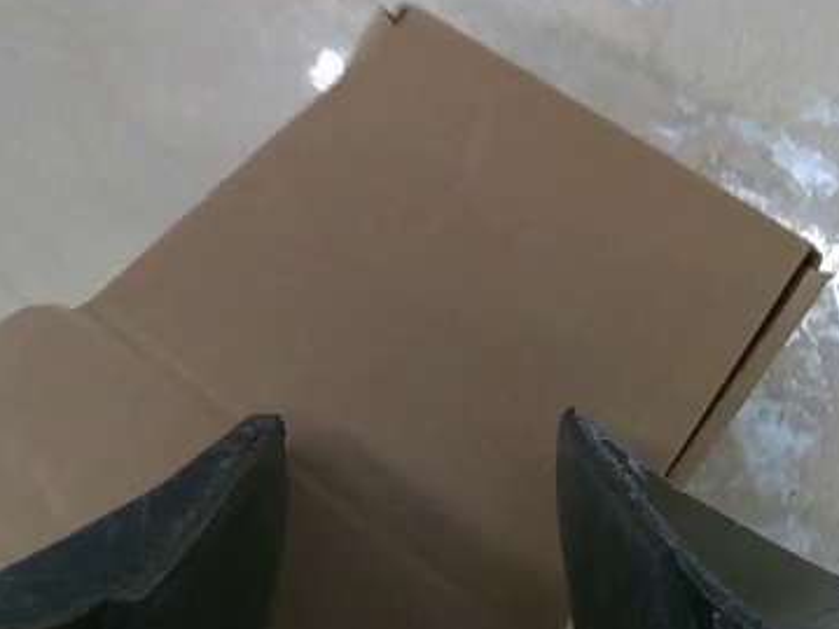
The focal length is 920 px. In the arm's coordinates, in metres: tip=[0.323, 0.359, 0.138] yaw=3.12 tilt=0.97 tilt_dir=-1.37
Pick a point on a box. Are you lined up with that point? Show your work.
Box: pixel (449, 260)
Spot straight below the gripper: (447, 427)
Gap right in the picture ≈ -0.004 m
Gap up in the picture ≈ 0.032 m
Picture right, in the arm's axes = (cos(yaw), sin(yaw)) = (cos(3.12), sin(3.12)) = (-1.000, 0.022)
Picture up, in the arm's axes = (-sin(yaw), cos(yaw)) = (-0.022, -1.000)
Move = gap right * picture right + gap up * picture up = -0.004 * (-1.000, 0.022) + 0.032 * (-0.022, -1.000) = (0.003, -0.032) m
Goal = tip + move = (0.323, 0.359) + (0.003, -0.032) = (0.326, 0.327) m
Distance to move = sqrt(0.003^2 + (-0.032)^2) = 0.032 m
Lined up (within 0.02 m)? 0.032 >= 0.02, so no
